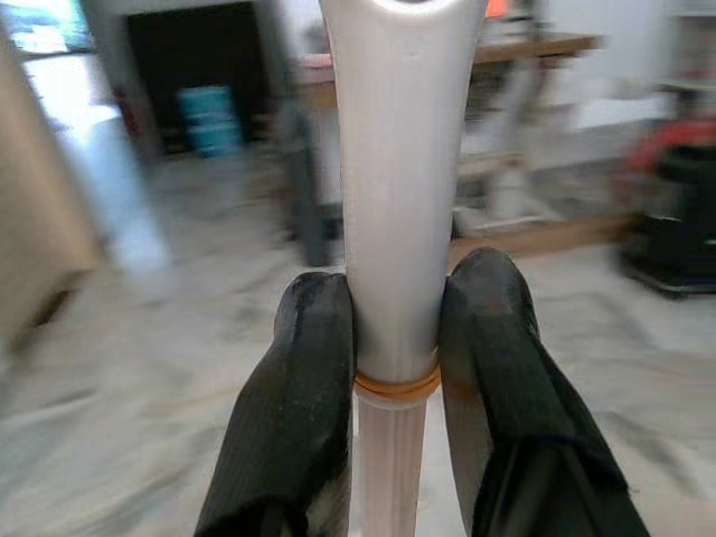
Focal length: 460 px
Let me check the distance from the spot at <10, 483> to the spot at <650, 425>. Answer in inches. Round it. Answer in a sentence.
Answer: The distance separating the spot at <10, 483> and the spot at <650, 425> is roughly 53 in.
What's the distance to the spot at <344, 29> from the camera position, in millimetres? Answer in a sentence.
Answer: Looking through the camera, the spot at <344, 29> is about 64 mm away.
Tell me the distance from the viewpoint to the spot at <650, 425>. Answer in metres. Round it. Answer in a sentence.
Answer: Seen from the camera, the spot at <650, 425> lies at a depth of 0.95 m.
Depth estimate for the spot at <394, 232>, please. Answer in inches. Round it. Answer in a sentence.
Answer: The distance from the camera to the spot at <394, 232> is 3 in.
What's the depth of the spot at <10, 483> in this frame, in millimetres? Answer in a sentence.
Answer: From where the picture was taken, the spot at <10, 483> is about 945 mm away.
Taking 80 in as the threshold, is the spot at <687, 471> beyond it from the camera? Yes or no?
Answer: No
